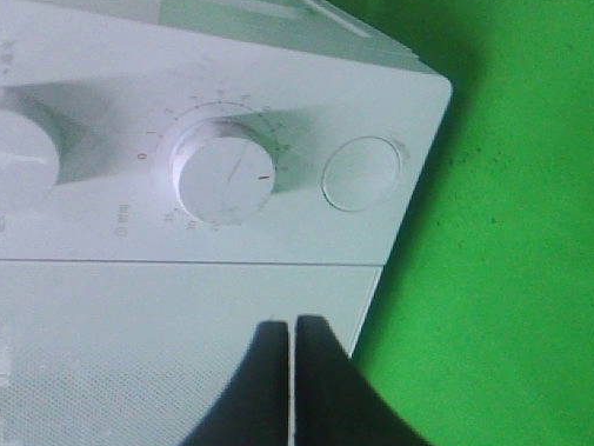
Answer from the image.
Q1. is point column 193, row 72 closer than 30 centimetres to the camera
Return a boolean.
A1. True

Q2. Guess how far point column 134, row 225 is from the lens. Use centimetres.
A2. 22.7 centimetres

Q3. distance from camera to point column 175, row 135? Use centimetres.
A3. 21.1 centimetres

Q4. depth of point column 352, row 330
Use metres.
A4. 0.289 metres

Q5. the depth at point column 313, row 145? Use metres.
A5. 0.229 metres

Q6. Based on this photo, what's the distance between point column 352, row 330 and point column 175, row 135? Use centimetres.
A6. 13.4 centimetres

